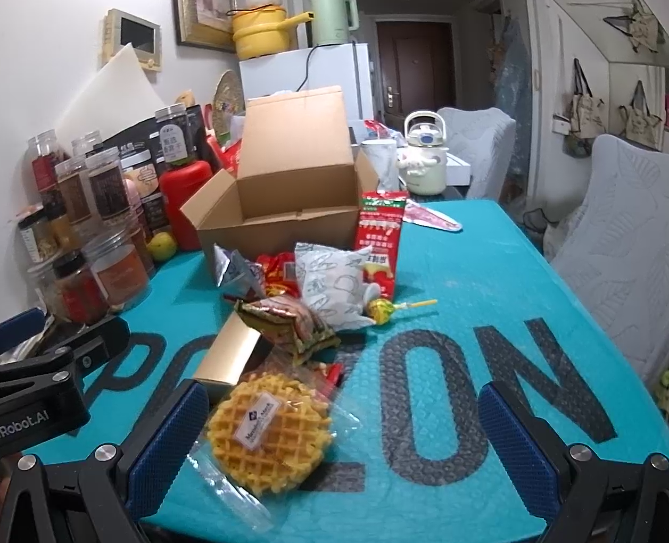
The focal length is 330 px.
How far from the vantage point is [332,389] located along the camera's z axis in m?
0.258

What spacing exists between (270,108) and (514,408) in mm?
745

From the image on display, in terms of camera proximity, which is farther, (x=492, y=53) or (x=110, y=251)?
(x=492, y=53)

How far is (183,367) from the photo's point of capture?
1.015ft

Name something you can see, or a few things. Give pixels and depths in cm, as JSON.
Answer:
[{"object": "gold box", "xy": [233, 353], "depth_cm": 26.9}, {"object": "white jug", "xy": [425, 156], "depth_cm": 65.5}, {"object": "lollipop", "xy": [382, 310], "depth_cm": 32.9}, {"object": "open cardboard box", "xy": [281, 199], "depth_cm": 62.9}, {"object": "red packet", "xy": [380, 236], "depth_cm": 38.1}, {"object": "wrapped waffle", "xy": [271, 433], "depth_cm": 20.0}]

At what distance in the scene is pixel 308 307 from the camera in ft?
1.041

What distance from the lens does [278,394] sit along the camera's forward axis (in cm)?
21.9

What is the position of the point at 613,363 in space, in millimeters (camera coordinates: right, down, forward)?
(267, 85, 220)

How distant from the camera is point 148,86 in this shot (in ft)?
2.127

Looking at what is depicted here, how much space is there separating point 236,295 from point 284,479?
21.1 centimetres

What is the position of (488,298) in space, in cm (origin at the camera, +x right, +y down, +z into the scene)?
(18.1, 3.0, 35.5)

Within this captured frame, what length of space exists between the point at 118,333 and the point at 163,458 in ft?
0.293

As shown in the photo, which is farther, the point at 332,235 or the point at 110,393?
the point at 332,235

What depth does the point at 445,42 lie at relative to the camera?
10.156ft

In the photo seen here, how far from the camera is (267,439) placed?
19.7 cm

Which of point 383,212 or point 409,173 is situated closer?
point 383,212

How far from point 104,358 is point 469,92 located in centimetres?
397.0

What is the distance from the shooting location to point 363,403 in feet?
0.835
